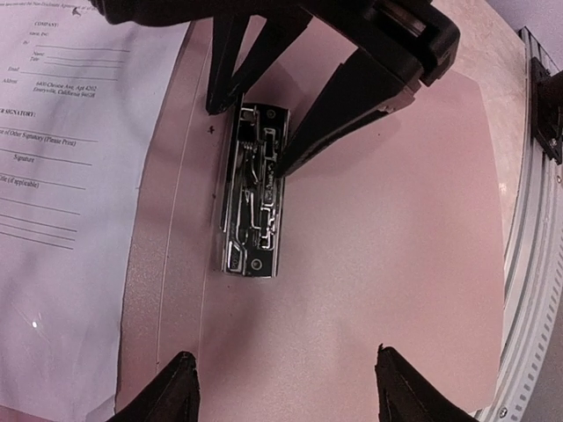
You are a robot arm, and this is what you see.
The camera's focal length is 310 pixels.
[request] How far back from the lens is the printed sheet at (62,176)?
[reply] 13.6 cm, roughly.
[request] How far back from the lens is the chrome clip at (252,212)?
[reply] 15.8 cm, roughly.
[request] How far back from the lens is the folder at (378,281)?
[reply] 17.7 cm, roughly.
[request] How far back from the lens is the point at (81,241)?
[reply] 13.3 cm, roughly.
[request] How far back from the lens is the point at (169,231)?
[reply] 14.8 cm, roughly.
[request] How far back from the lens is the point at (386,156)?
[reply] 19.7 cm, roughly.
